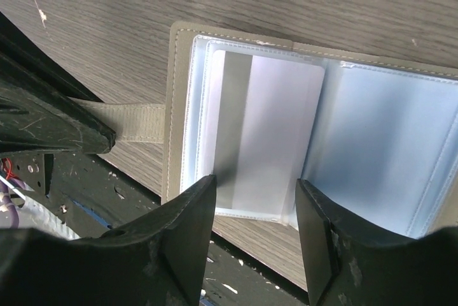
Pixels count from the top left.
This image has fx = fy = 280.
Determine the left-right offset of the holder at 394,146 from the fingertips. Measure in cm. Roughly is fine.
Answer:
right by 7 centimetres
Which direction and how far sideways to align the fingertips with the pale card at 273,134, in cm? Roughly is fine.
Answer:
right by 1 centimetre
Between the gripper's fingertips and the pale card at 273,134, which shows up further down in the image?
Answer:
the gripper's fingertips
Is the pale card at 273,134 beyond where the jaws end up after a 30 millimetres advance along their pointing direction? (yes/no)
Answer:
no
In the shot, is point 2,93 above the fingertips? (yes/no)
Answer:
yes
